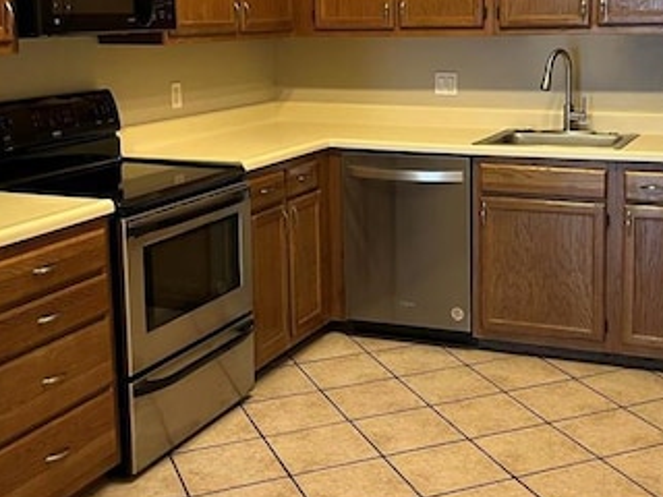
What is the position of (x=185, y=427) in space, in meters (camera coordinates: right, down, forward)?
(-0.48, 0.59, 3.32)

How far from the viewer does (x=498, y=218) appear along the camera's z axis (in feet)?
12.9

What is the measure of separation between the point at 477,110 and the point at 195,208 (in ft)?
5.82

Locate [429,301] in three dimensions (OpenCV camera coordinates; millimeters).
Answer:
(423, 224, 4142)

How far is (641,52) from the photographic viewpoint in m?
4.09

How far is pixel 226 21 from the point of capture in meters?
3.97

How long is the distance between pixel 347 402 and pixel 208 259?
756 millimetres

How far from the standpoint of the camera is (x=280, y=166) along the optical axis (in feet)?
12.6

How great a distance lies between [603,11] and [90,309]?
2.34 m

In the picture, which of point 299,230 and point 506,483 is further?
point 299,230

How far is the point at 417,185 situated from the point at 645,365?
1182 millimetres

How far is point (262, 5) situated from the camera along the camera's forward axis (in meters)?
4.19

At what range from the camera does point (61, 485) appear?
112 inches

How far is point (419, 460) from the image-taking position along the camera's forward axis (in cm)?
315

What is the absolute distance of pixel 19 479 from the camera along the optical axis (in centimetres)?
270

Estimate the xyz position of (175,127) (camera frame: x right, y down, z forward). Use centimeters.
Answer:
(-67, -53, 423)

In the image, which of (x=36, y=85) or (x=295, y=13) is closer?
(x=36, y=85)

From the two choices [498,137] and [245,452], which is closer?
[245,452]

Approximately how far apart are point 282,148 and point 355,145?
355 millimetres

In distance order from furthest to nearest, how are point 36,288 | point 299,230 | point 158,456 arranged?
point 299,230 > point 158,456 > point 36,288

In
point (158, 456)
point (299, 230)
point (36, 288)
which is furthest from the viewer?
point (299, 230)

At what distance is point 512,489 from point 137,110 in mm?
2156

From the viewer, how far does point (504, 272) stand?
3968mm
